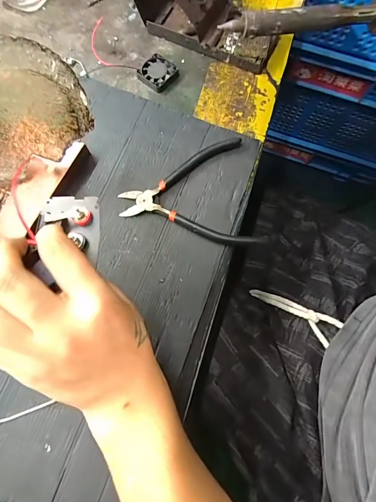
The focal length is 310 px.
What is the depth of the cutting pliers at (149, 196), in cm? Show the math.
Edge pixels: (118, 195), (266, 241)
Physical size across the line of sight ≈ 16.7 cm
Size in the image = √((266 - 118)² + (241 - 195)²) = 155 px
Distance = focal length · physical size / size in the image = 310 · 16.7 / 155 = 33.4 cm
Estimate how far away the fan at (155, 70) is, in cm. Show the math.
Edge pixels: (170, 61), (146, 85)
Physical size across the line of sight ≈ 4.3 cm
Size in the image = √((170 - 146)² + (85 - 61)²) = 34 px
Distance = focal length · physical size / size in the image = 310 · 4.3 / 34 = 39.2 cm
